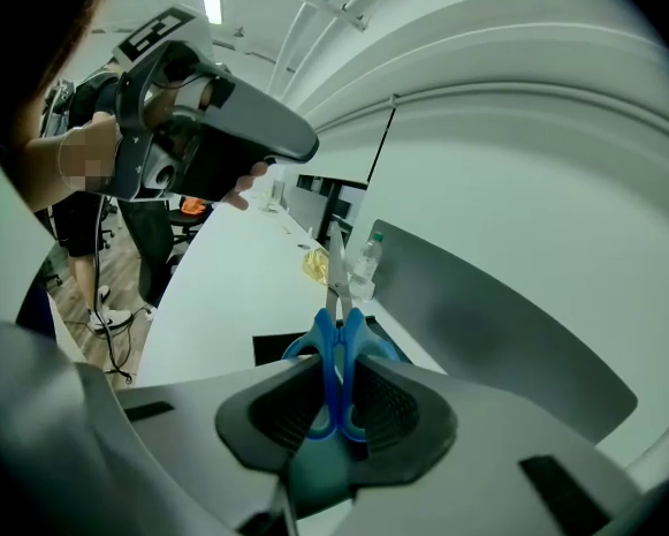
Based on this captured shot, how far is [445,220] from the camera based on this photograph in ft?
2.031

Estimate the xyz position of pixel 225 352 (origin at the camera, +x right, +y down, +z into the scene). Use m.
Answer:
(-0.198, 0.149, 0.266)

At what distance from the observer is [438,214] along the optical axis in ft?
2.120

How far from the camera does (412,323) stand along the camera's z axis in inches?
17.50

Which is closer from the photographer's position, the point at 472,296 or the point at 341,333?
the point at 341,333

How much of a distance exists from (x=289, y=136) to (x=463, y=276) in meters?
0.403

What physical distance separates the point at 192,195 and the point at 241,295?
0.344 m

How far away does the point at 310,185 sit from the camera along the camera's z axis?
253.3 cm

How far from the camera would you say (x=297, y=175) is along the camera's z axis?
2.471m

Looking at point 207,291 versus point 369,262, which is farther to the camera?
point 369,262

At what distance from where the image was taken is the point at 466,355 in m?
0.302

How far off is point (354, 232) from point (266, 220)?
0.594 m

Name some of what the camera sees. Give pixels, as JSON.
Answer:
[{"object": "scissors", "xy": [336, 300]}]

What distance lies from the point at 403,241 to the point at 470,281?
0.218 metres

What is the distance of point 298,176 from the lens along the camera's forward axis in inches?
97.56

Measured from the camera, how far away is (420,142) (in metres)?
0.715

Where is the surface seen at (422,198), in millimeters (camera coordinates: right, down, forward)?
(401, -323, 718)
